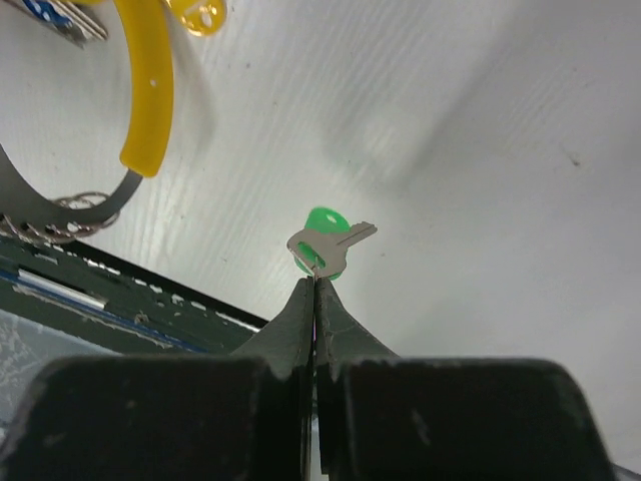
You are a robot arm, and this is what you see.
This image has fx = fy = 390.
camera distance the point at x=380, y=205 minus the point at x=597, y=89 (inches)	2.2
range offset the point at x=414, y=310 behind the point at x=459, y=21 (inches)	4.5
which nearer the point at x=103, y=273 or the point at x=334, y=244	point at x=334, y=244
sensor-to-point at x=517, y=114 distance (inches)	6.9
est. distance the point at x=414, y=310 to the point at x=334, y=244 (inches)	5.0
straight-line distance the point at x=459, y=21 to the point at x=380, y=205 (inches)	3.7
